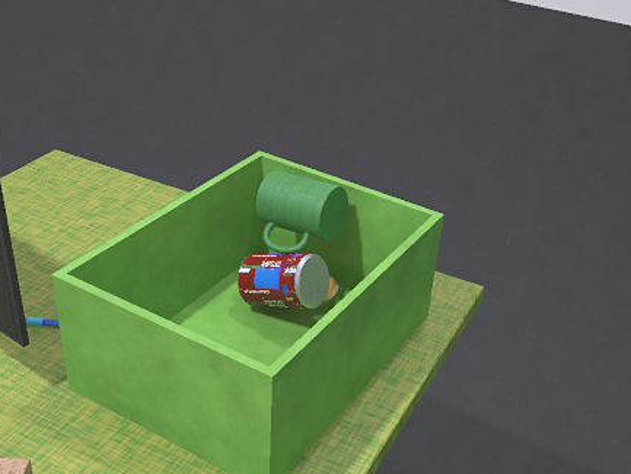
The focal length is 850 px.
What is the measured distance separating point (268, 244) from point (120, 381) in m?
0.286

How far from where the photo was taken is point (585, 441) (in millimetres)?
2028

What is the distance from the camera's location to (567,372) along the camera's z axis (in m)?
2.246

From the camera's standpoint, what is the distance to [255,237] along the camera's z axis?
4.287ft

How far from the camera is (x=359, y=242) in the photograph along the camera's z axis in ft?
3.984

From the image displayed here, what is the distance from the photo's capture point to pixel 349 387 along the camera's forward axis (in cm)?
103.2

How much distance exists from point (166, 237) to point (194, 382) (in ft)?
0.860

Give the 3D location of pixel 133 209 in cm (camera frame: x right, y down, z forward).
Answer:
(-30.2, -4.5, 142.9)

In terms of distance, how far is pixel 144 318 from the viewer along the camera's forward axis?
2.973 feet

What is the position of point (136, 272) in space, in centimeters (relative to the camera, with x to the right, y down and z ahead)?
(-22.5, 4.4, 107.8)

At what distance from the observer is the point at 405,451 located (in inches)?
77.69

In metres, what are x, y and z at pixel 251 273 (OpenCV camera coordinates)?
(-0.087, 0.050, 1.156)

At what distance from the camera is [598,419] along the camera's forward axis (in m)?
2.096

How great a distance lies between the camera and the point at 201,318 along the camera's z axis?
3.876 feet
